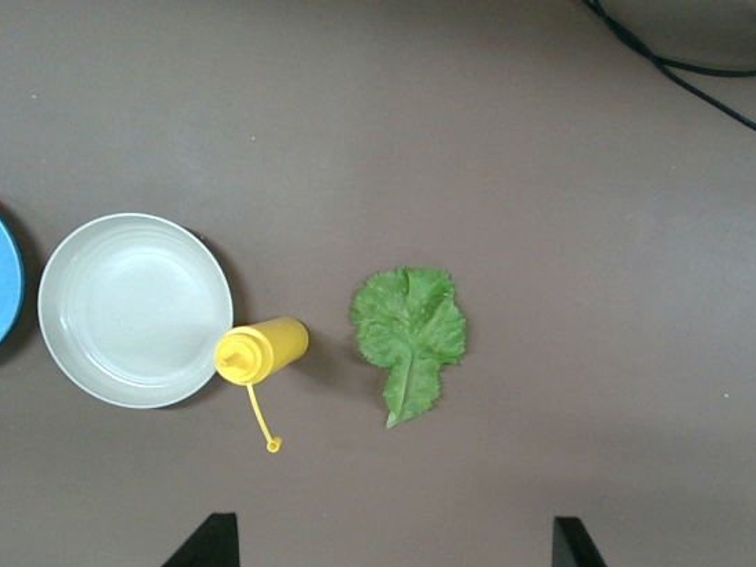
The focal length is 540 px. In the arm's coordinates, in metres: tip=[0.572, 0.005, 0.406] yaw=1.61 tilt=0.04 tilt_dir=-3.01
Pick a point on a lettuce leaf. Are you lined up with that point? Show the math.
Lettuce leaf: pixel (409, 321)
Spot straight below the gripper: (423, 362)
Offset right in the picture ≈ -0.014 m
Offset up in the picture ≈ 0.043 m
Picture right, in the arm's axes = (cos(yaw), sin(yaw)) = (cos(1.61), sin(1.61)) = (-0.039, 0.999)
Picture up, in the arm's axes = (-sin(yaw), cos(yaw)) = (-0.999, -0.039)
Move = offset right × picture right + offset up × picture up = -0.014 × (-0.039, 0.999) + 0.043 × (-0.999, -0.039) = (-0.042, -0.016) m
New position = tip + move = (0.572, 0.005) + (-0.042, -0.016) = (0.530, -0.011) m
Length of the move = √((-0.042)² + (-0.016)²) = 0.045 m
Lined up (within 0.02 m)? 0.045 ≥ 0.02, so no
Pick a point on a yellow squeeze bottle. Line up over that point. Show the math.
Yellow squeeze bottle: pixel (253, 351)
Spot straight below the gripper: (423, 362)
Offset right in the picture ≈ -0.132 m
Offset up in the picture ≈ 0.026 m
Picture right, in the arm's axes = (cos(yaw), sin(yaw)) = (cos(1.61), sin(1.61)) = (-0.039, 0.999)
Picture up, in the arm's axes = (-sin(yaw), cos(yaw)) = (-0.999, -0.039)
Move = offset right × picture right + offset up × picture up = -0.132 × (-0.039, 0.999) + 0.026 × (-0.999, -0.039) = (-0.021, -0.133) m
New position = tip + move = (0.572, 0.005) + (-0.021, -0.133) = (0.551, -0.128) m
Length of the move = √((-0.021)² + (-0.133)²) = 0.135 m
Lined up before moving (within 0.02 m)? 0.135 ≥ 0.02, so no
